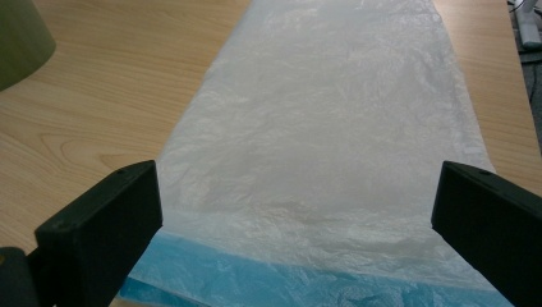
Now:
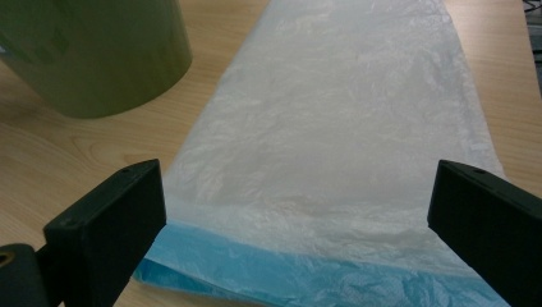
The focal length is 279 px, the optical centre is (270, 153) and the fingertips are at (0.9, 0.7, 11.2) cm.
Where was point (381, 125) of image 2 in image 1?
[374, 126]
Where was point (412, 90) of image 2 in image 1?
[404, 90]
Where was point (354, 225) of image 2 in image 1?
[351, 234]
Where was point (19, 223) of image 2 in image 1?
out of view
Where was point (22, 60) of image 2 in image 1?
out of view
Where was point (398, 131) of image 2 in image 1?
[391, 132]
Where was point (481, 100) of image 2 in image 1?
[473, 102]
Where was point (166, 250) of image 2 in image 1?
[148, 265]
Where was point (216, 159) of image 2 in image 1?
[202, 161]
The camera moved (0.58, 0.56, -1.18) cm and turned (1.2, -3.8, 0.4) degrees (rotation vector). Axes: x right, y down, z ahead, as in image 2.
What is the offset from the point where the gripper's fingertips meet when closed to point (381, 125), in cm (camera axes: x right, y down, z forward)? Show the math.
In image 1: (374, 126)
Lens distortion: small
With the camera's turn undone = (374, 126) rotated by (-1.2, 3.8, -0.4) degrees = (395, 130)
Disparity in x = 395 - 381 = 14 px
Pixels from centre = 395 - 270 = 125 px
Depth = (focal length * move right - pixels from centre * move ahead) / disparity = (279 * 0.58 - 125 * (-1.18)) / 14 = (161.82 - (-147.5)) / 14 = 309.32 / 14 = 22.1 cm
Right of the camera = (x - centre x) * depth / focal length = (381 - 270) * 22.1 / 279 = 8.8 cm
Down from the camera = (y - centre y) * depth / focal length = (125 - 153) * 22.1 / 279 = -2.2 cm
From the fingertips = (right, down, depth) - fingertips = (8.8, -2.2, 22.1) - (0.9, 0.7, 11.2) = (7.9, -2.9, 10.9) cm
Between the fingers? no
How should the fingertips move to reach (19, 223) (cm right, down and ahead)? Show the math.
In image 1: out of view, so can't triangulate
Depth by eye: about 19.7 cm
Right of the camera: about -17.9 cm
Down from the camera: about 5.0 cm
From the fingertips = (right, down, depth) - fingertips = (-17.9, 5.0, 19.7) - (0.9, 0.7, 11.2) = (-18.8, 4.3, 8.5) cm
Between the fingers? no
